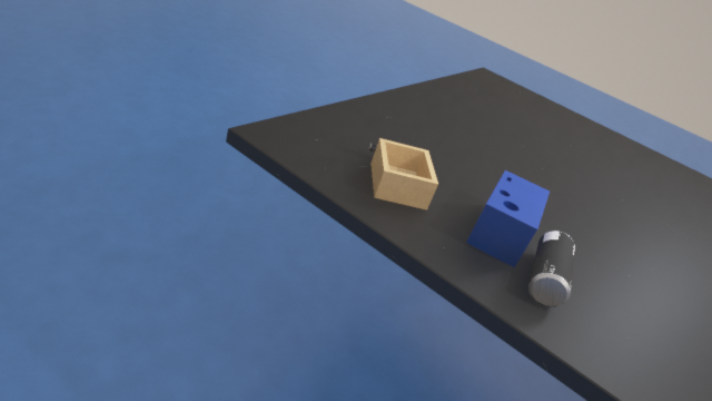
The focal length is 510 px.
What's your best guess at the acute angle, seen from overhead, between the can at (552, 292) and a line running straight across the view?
65°

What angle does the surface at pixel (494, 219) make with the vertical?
0°

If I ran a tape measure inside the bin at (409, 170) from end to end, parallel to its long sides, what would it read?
9.3 cm

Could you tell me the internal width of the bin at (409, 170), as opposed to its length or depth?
7.1 cm

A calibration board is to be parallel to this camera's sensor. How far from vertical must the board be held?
32°

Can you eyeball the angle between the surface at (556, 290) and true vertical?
0°

